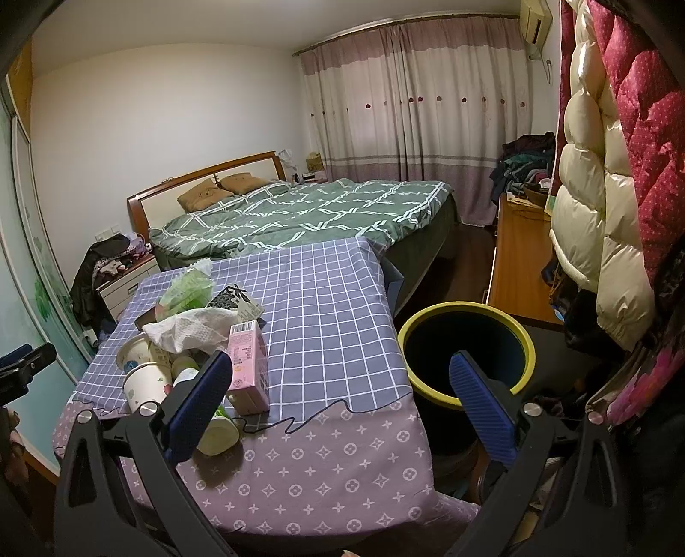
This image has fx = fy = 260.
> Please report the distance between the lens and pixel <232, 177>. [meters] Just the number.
2.52
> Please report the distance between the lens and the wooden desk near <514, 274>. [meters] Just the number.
0.74
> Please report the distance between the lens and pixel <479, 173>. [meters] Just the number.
2.42
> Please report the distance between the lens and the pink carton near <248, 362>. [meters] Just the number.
0.27
